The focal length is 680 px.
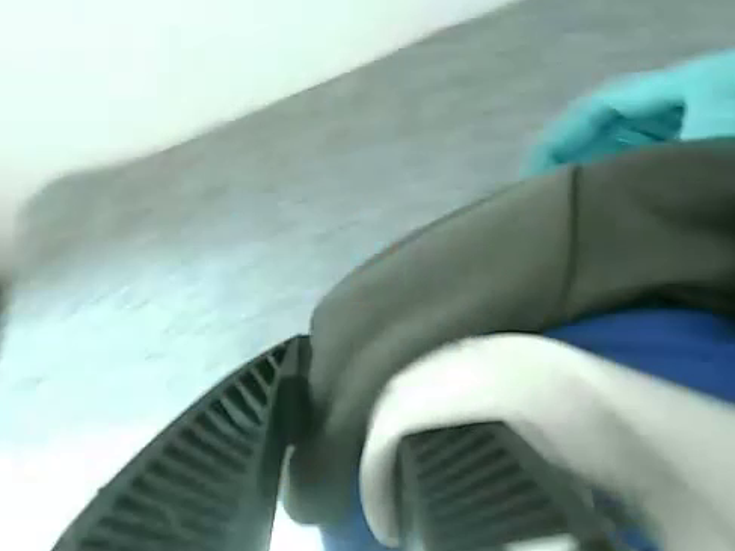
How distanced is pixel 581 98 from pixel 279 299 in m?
0.208

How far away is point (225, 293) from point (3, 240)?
310 mm

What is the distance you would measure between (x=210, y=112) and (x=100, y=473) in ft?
0.826

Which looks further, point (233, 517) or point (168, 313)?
point (168, 313)

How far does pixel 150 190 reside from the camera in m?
0.513

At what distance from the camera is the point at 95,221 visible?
0.530 m

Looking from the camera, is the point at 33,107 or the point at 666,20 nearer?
the point at 666,20

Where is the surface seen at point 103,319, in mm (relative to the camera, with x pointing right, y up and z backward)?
(-185, -30, -481)

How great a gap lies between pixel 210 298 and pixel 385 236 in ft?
0.413

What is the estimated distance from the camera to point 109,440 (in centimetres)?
43.4

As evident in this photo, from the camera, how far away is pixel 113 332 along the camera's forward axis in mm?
470

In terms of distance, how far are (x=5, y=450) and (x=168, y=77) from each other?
0.277 m

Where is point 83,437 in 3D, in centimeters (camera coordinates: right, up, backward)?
(-18.2, -10.3, -44.5)

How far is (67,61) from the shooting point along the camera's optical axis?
43.8 centimetres

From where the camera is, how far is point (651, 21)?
0.367 meters

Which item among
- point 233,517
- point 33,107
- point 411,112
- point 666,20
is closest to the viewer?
point 233,517

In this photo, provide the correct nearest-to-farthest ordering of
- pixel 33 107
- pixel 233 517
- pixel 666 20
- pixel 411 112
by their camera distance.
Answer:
pixel 233 517 → pixel 666 20 → pixel 411 112 → pixel 33 107

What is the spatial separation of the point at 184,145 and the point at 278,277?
0.523ft

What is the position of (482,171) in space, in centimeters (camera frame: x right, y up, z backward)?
(6.5, 5.9, -38.1)

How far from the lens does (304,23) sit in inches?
16.59

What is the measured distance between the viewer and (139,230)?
1.640 feet

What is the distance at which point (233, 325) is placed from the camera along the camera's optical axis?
0.423 m

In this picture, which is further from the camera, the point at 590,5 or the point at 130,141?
the point at 130,141
